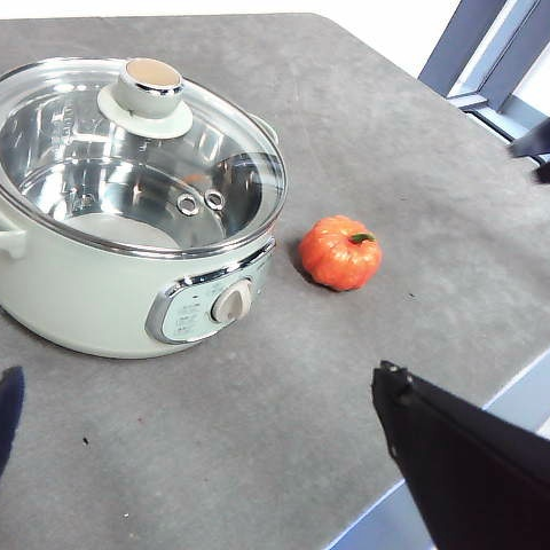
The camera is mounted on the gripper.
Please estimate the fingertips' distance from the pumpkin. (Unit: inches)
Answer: roughly 16.3in
